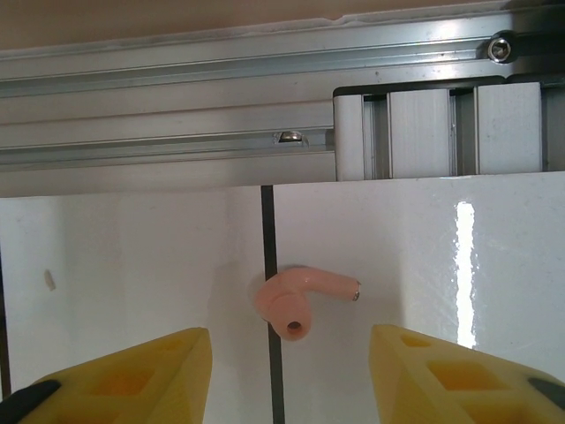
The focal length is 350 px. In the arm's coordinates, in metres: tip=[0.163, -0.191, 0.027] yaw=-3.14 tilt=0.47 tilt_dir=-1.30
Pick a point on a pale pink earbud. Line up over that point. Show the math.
Pale pink earbud: at (281, 302)
Going straight down, the gripper lands at: (291, 340)
Offset right in the picture ~ -0.003 m
Offset up in the picture ~ 0.010 m
Picture right, in the arm's axes = (cos(yaw), sin(yaw)) = (cos(-3.14), sin(-3.14)) = (-1.000, -0.002)
Picture up, in the arm's axes = (-sin(yaw), cos(yaw)) = (0.002, -1.000)
Move = offset right * picture right + offset up * picture up = -0.003 * (-1.000, -0.002) + 0.010 * (0.002, -1.000) = (0.003, -0.010) m
Goal = tip + move = (0.163, -0.191) + (0.003, -0.010) = (0.166, -0.201) m
Length of the move = sqrt(0.003**2 + (-0.010)**2) = 0.010 m
Lined up before the move (within 0.02 m)? 0.010 < 0.02, so yes
